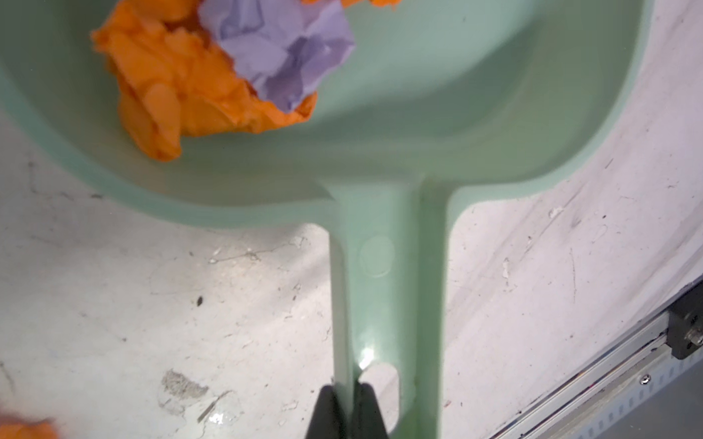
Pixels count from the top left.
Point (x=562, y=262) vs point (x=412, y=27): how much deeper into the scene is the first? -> 8.1 centimetres
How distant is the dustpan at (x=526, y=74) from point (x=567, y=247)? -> 10.2 centimetres
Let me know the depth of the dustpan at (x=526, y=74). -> 10.6 centimetres
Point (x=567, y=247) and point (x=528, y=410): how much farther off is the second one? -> 7.9 centimetres
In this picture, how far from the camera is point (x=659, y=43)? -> 13.4 centimetres
